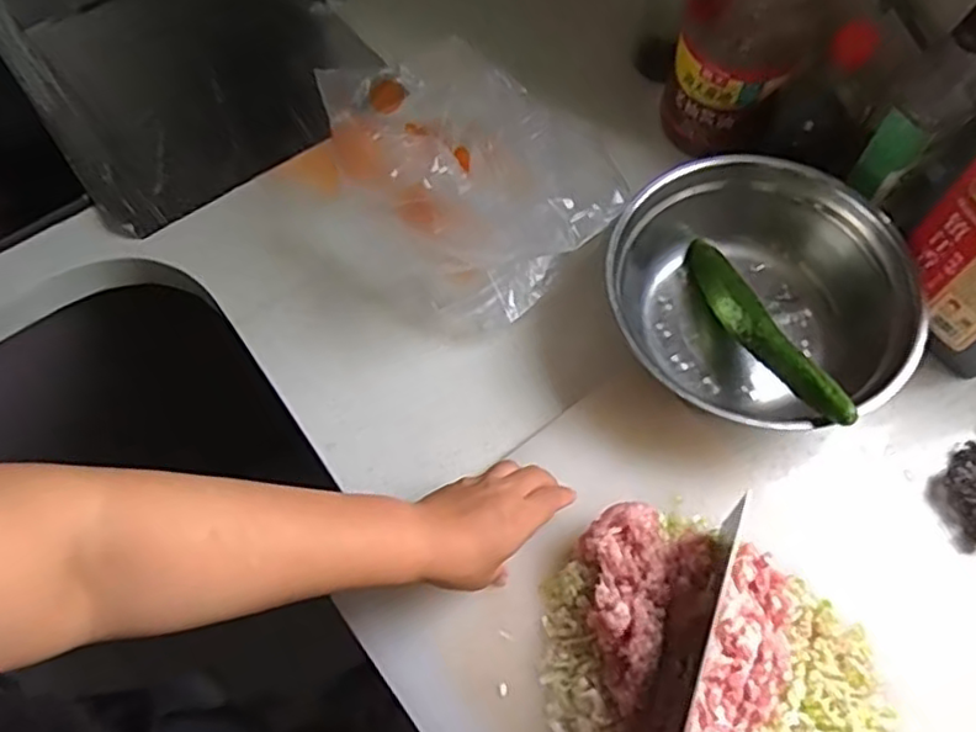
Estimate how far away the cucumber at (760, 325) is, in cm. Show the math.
Edge pixels: (687, 248), (846, 425)
Physical size ≈ 20.7 cm
Size in pixels = √((846 − 687)² + (425 − 248)²) = 238 px
Focal length ≈ 750 px
Depth = focal length × physical size ÷ size in pixels = 750 × 20.7 ÷ 238 = 65.2 cm
